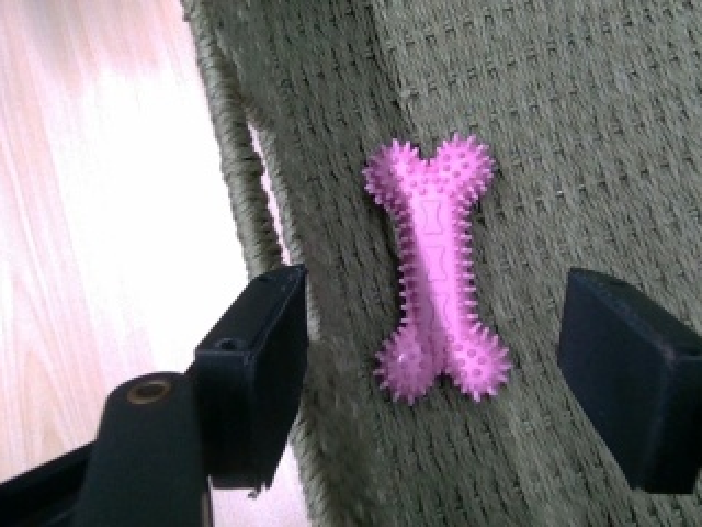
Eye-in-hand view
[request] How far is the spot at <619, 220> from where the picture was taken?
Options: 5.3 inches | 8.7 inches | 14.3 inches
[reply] 8.7 inches
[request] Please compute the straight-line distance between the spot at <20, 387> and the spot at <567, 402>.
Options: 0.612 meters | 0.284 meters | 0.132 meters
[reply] 0.284 meters
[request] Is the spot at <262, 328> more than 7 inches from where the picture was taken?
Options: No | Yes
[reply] No
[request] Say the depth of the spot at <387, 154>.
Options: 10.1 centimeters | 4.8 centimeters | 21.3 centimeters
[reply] 21.3 centimeters
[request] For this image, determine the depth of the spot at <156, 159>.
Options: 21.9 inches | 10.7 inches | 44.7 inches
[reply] 10.7 inches
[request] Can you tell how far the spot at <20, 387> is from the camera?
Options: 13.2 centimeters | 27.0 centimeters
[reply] 27.0 centimeters
